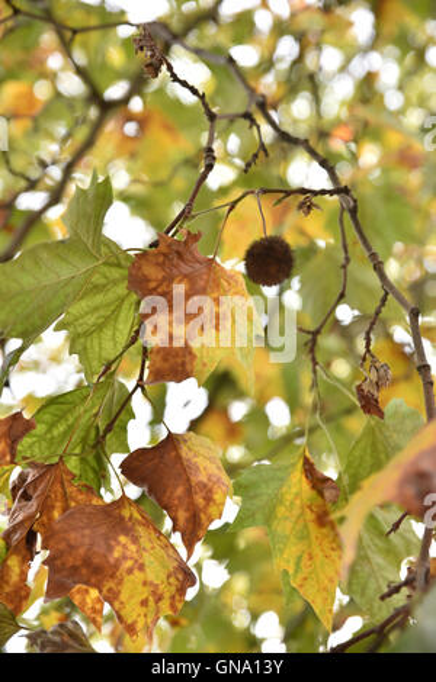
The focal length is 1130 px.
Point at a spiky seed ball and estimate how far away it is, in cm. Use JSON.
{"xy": [269, 260], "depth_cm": 71.5}
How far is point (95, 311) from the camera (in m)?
0.62
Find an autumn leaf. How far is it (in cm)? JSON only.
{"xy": [295, 527], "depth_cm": 61.5}
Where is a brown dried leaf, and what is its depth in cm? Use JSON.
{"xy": [194, 283], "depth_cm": 58.4}
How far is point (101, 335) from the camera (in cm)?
62.0
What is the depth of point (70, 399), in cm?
62.7
